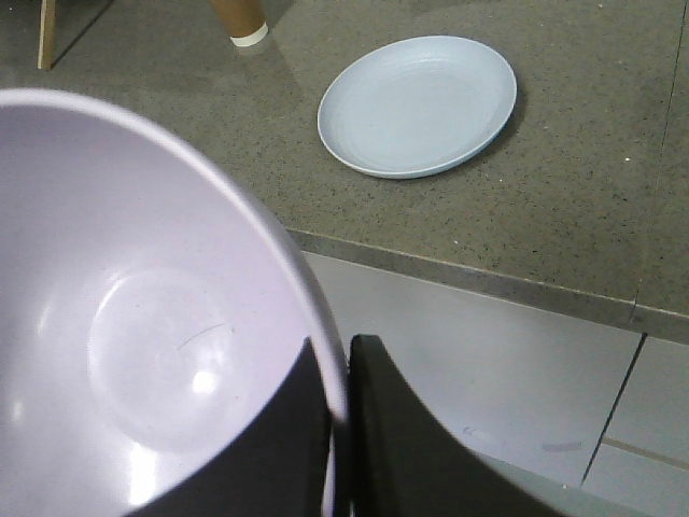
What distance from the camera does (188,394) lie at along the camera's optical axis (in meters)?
0.15

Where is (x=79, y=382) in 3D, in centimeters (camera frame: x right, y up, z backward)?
(-8.0, -4.3, -16.0)

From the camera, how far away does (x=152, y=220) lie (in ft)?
0.47

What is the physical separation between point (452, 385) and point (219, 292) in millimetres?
683

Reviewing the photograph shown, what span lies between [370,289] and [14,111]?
0.52 m

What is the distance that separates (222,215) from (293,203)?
0.46m

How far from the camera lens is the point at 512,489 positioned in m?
0.06

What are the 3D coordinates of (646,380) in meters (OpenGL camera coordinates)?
(0.297, -0.141, -0.533)

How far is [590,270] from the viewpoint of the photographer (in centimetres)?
45.4

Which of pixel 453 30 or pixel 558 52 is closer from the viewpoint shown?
pixel 558 52

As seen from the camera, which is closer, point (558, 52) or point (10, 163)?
point (10, 163)

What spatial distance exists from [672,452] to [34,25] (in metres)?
1.27

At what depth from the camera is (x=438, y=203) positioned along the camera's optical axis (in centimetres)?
53.6

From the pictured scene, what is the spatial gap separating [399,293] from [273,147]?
23.4cm

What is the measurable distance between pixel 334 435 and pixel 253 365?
0.188 ft

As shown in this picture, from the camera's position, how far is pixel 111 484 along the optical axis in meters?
0.15

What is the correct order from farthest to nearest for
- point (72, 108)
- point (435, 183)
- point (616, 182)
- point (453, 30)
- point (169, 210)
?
point (453, 30) > point (435, 183) > point (616, 182) > point (169, 210) > point (72, 108)

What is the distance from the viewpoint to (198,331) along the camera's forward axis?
0.506ft

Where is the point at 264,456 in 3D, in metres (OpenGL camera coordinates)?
(-0.011, -0.029, -0.071)

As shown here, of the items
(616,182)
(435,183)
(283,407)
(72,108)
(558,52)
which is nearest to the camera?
(283,407)

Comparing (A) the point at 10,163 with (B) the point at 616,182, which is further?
(B) the point at 616,182

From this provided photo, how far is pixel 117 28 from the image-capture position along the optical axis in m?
0.95

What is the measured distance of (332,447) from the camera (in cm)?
9.5
